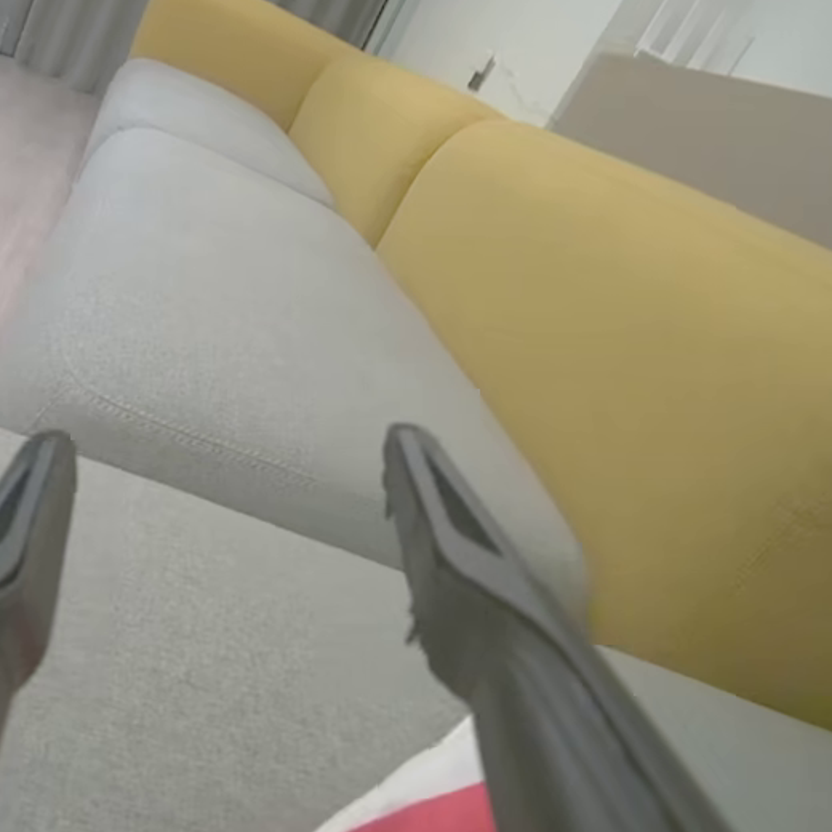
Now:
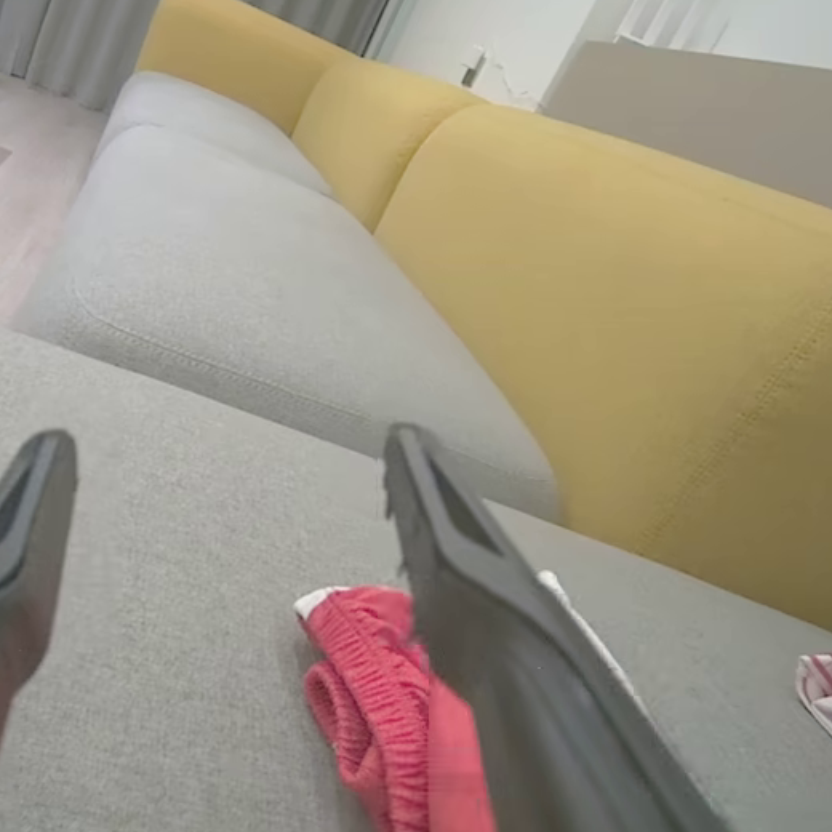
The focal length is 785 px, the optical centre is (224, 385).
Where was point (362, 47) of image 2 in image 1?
[363, 40]
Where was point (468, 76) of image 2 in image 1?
[475, 79]
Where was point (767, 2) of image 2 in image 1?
[795, 22]
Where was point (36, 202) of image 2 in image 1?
[21, 198]
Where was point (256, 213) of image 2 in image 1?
[259, 240]
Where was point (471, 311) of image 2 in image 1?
[483, 350]
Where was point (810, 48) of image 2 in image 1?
out of view
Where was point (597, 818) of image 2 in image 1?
on the gripper
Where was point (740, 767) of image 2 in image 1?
out of view
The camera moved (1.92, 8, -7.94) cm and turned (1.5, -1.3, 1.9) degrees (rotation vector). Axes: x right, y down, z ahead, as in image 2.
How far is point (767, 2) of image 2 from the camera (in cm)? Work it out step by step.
Same point in image 1: (795, 22)
Lens distortion: too large to triangulate
Depth by eye ≈ 162.1 cm
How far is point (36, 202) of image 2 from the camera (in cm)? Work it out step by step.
Same point in image 1: (21, 198)
Lens distortion: small
With the camera's turn undone = (21, 198) rotated by (-1.5, 1.3, -1.9) degrees = (35, 227)
Shift in y = 227 - 202 = 25 px
Pixels from centre = 227 - 385 = -158 px
Depth = (focal length * move down - pixels from centre * move ahead) / shift = (785 * 8 - (-158) * (-7.94)) / 25 = (6280 - 1254.52) / 25 = 5025.48 / 25 = 201.0 cm
